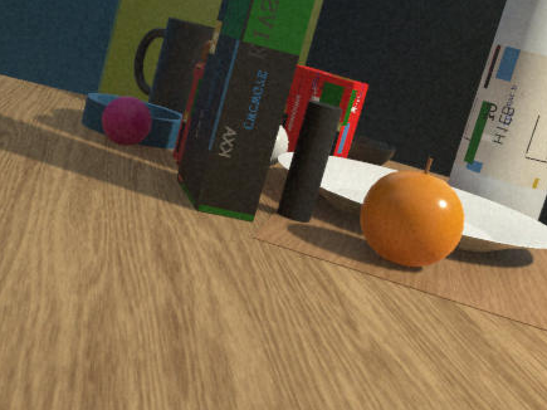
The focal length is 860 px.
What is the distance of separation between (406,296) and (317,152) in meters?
0.133

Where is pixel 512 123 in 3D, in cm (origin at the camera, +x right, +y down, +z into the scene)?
(21.1, -7.2, 78.0)

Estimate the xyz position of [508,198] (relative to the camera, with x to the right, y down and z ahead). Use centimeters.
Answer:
(21.0, -0.7, 79.1)

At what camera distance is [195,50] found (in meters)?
0.802

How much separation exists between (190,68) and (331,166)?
0.165 meters

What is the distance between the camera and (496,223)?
2.427 feet

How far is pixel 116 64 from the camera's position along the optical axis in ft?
7.694

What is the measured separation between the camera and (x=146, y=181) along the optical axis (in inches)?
22.90

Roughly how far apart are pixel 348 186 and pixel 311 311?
1.142ft

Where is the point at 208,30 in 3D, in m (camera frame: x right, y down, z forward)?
(-0.061, -0.163, 0.797)

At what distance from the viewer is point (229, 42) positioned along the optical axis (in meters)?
0.541

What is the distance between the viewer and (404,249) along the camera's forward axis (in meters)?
0.525

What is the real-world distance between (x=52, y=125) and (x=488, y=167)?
390 mm

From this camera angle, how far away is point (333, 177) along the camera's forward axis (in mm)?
750

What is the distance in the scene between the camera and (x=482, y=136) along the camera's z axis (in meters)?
0.797

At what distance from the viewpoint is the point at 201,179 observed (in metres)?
0.539
